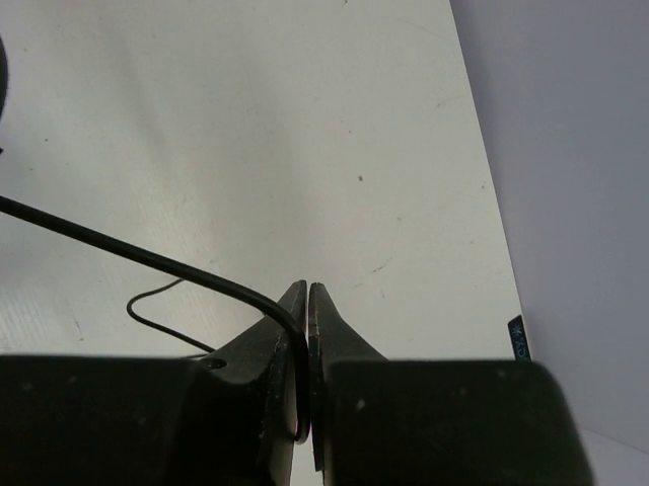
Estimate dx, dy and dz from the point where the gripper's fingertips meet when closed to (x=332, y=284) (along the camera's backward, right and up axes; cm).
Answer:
(-31.0, 1.5, -2.4)

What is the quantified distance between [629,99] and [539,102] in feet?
0.315

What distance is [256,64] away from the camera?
1.363 ft

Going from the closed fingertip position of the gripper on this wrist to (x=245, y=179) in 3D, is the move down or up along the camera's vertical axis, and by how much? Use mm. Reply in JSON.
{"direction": "up", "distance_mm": 89}

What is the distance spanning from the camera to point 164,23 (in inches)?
14.77

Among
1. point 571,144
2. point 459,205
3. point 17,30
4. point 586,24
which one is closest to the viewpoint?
point 17,30

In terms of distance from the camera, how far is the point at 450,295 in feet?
1.779

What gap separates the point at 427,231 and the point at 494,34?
10.49 inches

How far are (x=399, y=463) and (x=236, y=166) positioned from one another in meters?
0.403

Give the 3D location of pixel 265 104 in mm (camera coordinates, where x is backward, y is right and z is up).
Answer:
(-421, -63, 153)

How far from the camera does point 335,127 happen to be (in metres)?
0.459

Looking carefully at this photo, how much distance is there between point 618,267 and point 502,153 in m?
0.205

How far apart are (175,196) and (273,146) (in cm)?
11.5

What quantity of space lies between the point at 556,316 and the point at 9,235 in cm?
65.2

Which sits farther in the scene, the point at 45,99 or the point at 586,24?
the point at 586,24

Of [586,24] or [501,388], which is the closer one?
[501,388]

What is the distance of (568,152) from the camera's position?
477 millimetres

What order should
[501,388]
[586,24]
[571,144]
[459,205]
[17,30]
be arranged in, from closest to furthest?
1. [501,388]
2. [17,30]
3. [586,24]
4. [571,144]
5. [459,205]

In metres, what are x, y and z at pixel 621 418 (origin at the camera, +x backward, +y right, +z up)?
(-0.538, 0.406, -0.233)

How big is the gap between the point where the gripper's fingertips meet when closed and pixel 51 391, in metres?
0.118

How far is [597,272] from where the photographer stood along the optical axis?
1.628ft

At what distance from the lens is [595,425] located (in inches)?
22.67

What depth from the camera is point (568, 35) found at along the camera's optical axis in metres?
0.434

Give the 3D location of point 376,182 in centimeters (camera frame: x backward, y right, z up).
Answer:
(-48.6, 6.3, 8.1)

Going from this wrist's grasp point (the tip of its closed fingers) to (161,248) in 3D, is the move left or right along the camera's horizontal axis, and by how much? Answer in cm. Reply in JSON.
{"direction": "left", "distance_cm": 14.9}

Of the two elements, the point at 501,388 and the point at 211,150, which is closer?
the point at 501,388

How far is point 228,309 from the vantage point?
0.405 meters
